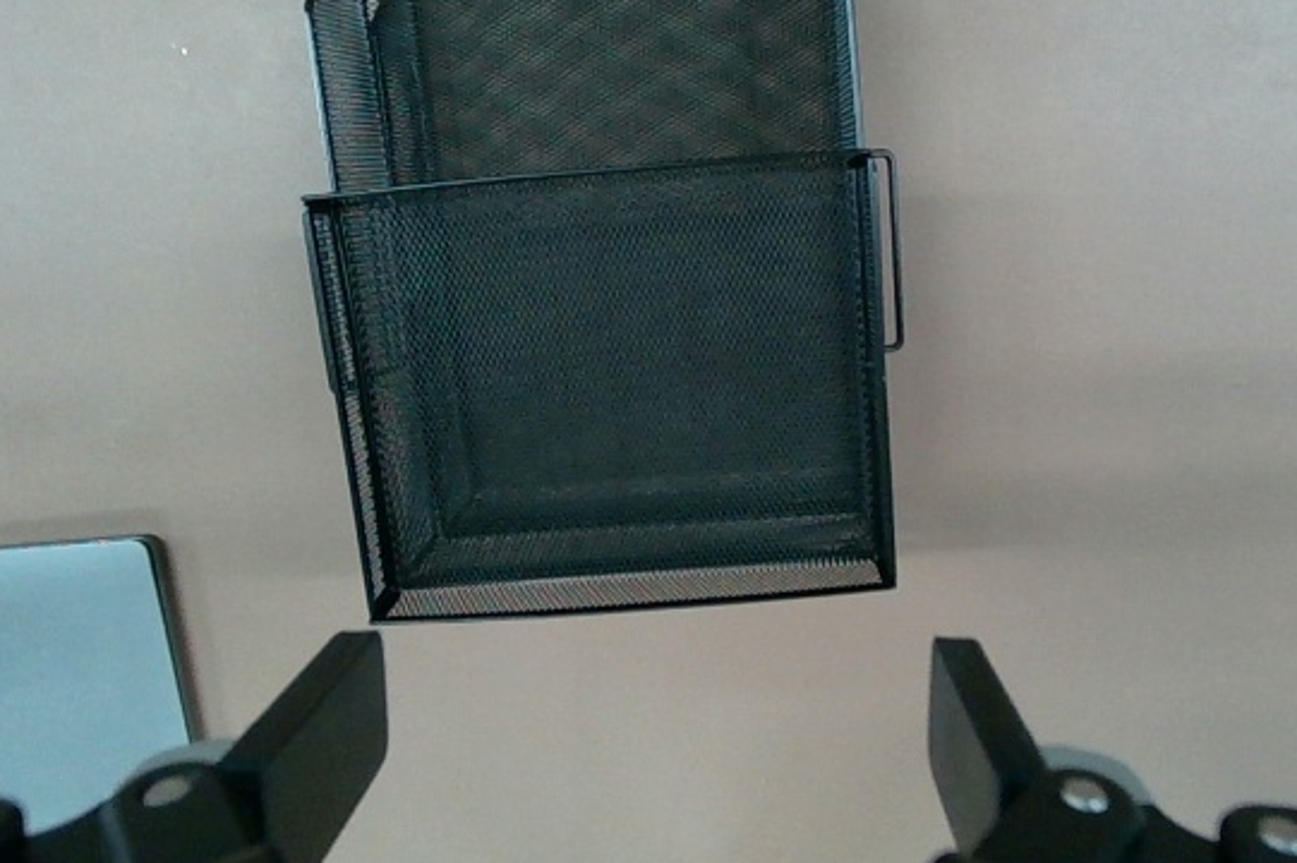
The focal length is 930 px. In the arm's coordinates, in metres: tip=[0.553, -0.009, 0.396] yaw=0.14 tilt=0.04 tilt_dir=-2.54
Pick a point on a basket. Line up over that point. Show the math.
Basket: pixel (612, 379)
Spot straight below the gripper: (724, 335)
Error right in the picture ≈ -0.068 m
Error up in the picture ≈ -0.026 m
Picture right, in the arm's axes = (cos(yaw), sin(yaw)) = (cos(0.14), sin(0.14)) = (0.990, 0.140)
Picture up, in the arm's axes = (-sin(yaw), cos(yaw)) = (-0.140, 0.990)
Move = error right × picture right + error up × picture up = -0.068 × (0.990, 0.140) + (-0.026) × (-0.140, 0.990) = (-0.064, -0.035) m
Goal = tip + move = (0.553, -0.009) + (-0.064, -0.035) = (0.489, -0.044) m
Distance to move = √((-0.064)² + (-0.035)²) = 0.073 m
Lined up before the move (within 0.02 m)? 0.073 ≥ 0.02, so no
